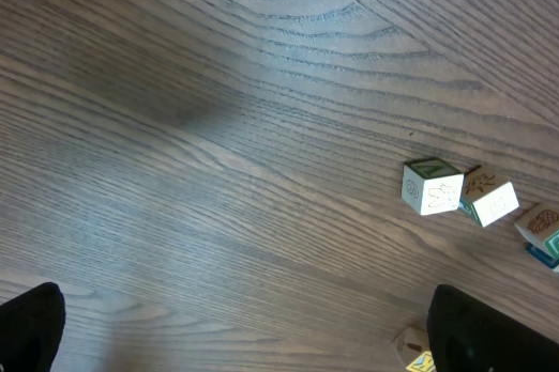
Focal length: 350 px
Still short of the small wooden block at (547,228) after the jaws advance 30 centimeters straight ahead? Answer in JSON.
Answer:
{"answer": false}
Does the small wooden block at (547,228) lie on the left-hand or right-hand side of the gripper? Answer in JSON.
Answer:
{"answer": "right"}
